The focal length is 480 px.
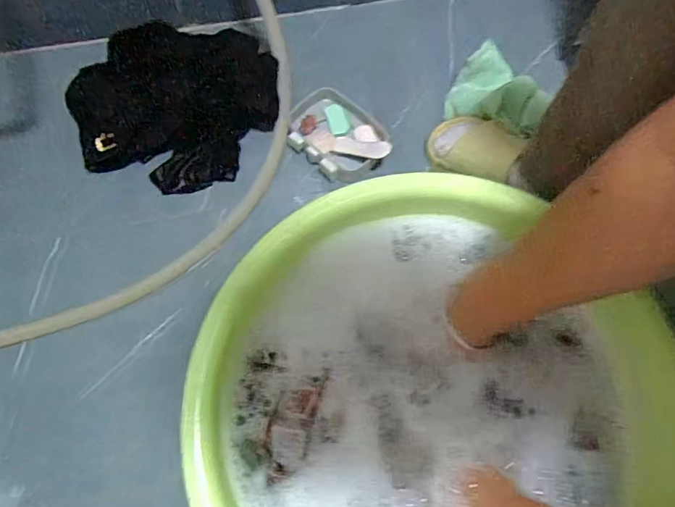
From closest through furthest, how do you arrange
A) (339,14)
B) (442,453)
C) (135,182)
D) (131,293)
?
(442,453), (131,293), (135,182), (339,14)

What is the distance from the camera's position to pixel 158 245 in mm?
591

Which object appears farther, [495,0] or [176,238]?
[495,0]

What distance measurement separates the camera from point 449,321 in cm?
43.0

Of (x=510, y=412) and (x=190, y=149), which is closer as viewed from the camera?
(x=510, y=412)

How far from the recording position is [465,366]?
0.423m

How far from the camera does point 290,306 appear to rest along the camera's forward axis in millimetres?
426

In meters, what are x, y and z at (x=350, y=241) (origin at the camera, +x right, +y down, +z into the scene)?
(0.013, -0.011, 0.452)

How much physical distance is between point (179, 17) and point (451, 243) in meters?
0.551

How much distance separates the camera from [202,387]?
1.309 ft

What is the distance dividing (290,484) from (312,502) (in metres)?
0.022

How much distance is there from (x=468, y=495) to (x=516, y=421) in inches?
3.13

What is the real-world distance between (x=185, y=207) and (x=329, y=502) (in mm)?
395

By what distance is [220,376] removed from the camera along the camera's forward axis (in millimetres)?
405

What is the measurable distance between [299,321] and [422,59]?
0.548 m

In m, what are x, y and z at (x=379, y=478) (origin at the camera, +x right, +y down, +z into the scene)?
(0.034, 0.182, 0.384)

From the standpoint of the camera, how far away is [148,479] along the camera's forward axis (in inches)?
19.88

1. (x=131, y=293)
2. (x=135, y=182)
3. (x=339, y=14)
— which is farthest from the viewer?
(x=339, y=14)

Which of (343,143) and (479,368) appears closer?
(479,368)

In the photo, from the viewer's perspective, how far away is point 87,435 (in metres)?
0.510

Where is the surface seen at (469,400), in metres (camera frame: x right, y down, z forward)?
(0.115, 0.128, 0.414)

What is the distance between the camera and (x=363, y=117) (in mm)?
650

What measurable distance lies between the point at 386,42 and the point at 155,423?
648 millimetres
